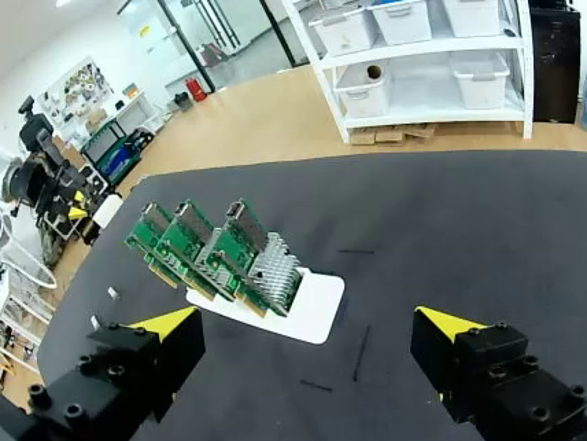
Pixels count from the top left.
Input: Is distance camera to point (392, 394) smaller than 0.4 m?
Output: Yes
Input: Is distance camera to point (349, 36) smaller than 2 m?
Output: Yes
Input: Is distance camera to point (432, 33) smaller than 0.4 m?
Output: No
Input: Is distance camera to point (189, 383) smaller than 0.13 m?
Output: No
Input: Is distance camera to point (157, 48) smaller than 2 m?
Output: No
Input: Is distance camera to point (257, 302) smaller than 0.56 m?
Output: Yes
